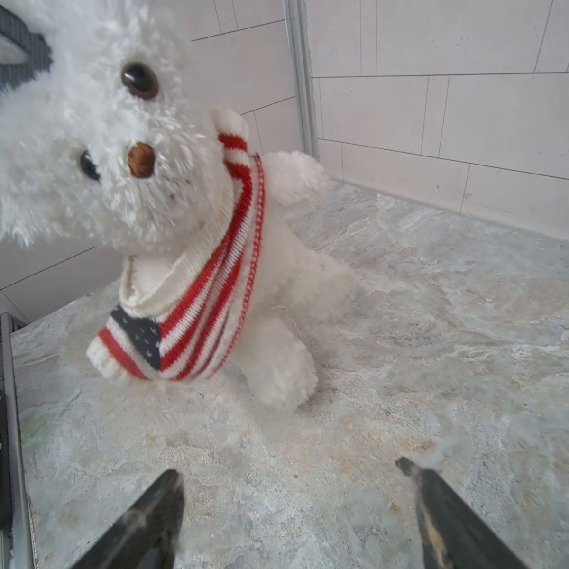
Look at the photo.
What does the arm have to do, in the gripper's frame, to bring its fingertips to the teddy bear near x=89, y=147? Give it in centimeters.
9.4 left / 8.2 up / 10.7 forward
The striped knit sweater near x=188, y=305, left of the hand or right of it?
left
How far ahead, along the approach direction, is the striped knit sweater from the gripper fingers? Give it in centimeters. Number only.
11.7
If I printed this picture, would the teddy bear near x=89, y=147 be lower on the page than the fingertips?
no
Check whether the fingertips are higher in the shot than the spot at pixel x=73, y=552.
yes
